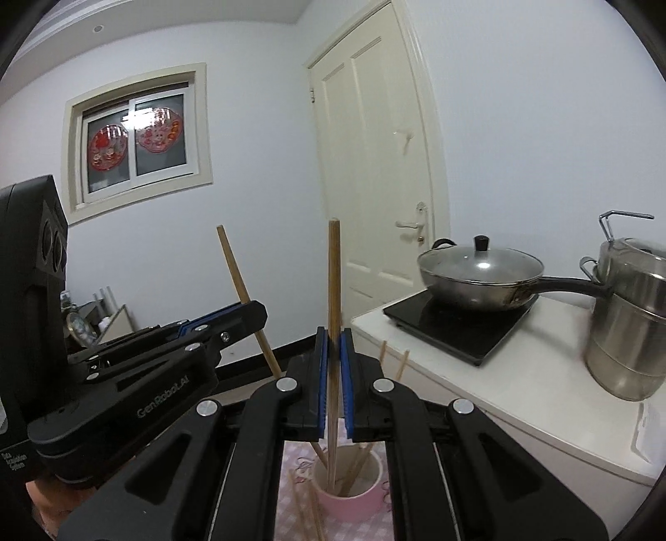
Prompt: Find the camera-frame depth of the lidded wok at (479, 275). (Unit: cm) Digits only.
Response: 44.7

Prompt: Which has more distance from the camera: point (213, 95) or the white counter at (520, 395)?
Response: point (213, 95)

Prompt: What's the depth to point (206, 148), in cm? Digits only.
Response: 126.9

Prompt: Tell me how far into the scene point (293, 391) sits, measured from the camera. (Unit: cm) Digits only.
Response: 7.4

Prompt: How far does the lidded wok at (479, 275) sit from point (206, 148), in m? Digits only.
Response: 1.510

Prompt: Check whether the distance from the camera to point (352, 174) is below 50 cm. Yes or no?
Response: no

